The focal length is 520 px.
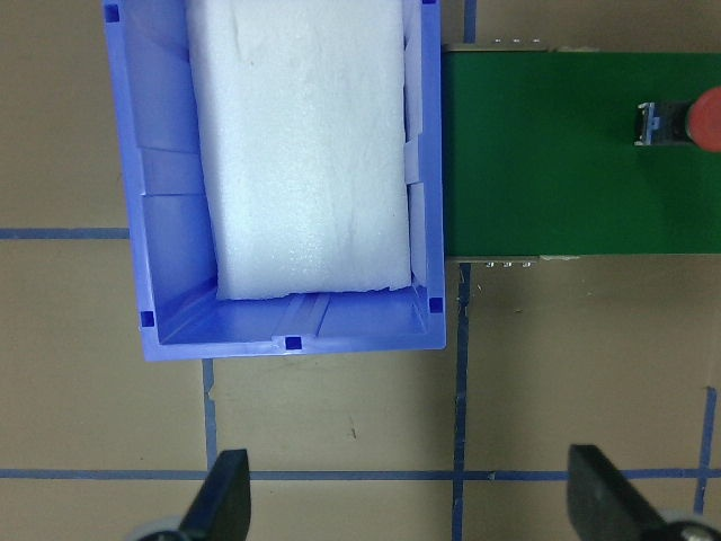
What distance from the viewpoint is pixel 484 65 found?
381mm

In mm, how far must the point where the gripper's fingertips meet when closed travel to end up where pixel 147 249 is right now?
246

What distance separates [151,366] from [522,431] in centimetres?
36.1

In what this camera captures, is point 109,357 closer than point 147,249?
No

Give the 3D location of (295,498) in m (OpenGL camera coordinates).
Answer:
(-0.067, -0.225, -0.519)

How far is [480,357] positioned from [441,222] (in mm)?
207

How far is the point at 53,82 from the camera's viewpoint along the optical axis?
453mm

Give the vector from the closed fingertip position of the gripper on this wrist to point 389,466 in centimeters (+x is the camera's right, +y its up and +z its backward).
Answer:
(1.3, -13.2, -35.2)

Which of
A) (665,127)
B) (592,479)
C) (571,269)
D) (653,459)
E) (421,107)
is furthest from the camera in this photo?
(653,459)

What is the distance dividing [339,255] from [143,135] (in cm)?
17.7

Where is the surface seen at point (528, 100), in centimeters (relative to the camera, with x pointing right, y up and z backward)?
(12.2, 12.7, -38.6)

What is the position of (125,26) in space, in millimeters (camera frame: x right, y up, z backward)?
(-145, 150, -318)

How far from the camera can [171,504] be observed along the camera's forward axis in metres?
0.521

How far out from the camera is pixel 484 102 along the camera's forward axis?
15.18 inches

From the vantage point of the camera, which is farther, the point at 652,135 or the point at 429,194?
the point at 652,135

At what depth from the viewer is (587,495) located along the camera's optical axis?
0.131 meters

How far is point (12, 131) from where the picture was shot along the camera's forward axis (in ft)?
1.511

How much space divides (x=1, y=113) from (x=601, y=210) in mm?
512

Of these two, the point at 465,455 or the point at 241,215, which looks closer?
the point at 241,215

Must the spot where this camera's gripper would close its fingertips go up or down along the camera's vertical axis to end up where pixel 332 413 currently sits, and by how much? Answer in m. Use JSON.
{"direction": "down", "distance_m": 0.078}

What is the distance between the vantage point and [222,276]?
44.6 centimetres

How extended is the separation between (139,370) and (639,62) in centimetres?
49.7

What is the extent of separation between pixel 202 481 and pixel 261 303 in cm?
21.1

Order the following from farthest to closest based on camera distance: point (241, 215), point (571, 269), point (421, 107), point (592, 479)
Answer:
point (571, 269) > point (241, 215) > point (421, 107) > point (592, 479)

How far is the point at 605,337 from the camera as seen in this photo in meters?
0.489

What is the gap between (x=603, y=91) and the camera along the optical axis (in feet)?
1.262

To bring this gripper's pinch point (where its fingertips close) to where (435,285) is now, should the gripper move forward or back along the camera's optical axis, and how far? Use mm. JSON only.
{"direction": "forward", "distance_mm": 178}
